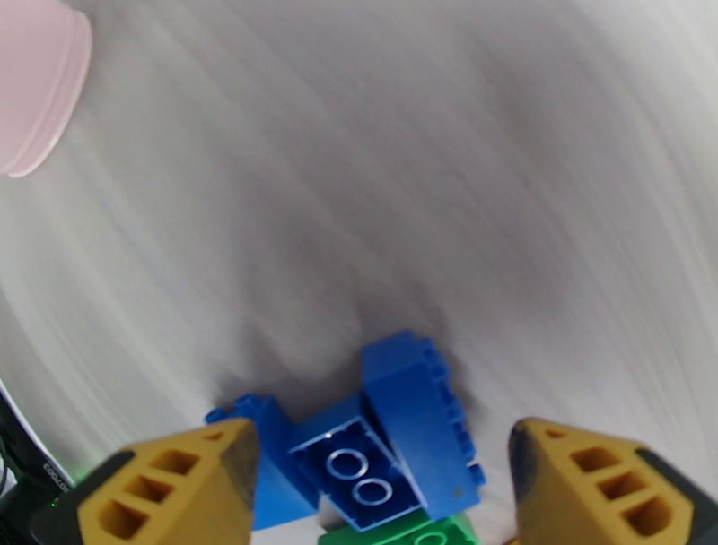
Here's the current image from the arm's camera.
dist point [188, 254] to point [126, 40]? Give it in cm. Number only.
10.5
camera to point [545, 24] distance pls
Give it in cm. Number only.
12.2
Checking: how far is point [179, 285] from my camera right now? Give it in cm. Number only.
12.4
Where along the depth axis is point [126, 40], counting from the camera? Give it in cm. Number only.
11.1
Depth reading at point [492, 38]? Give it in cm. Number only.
12.2
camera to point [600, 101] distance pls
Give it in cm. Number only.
12.7
